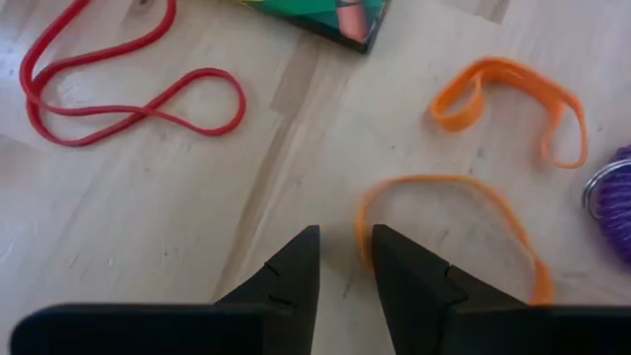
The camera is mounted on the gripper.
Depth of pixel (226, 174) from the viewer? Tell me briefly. Looks like 0.114m.
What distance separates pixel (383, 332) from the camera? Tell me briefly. About 0.108m from the camera.
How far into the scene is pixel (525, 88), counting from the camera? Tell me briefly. 0.115m, roughly.
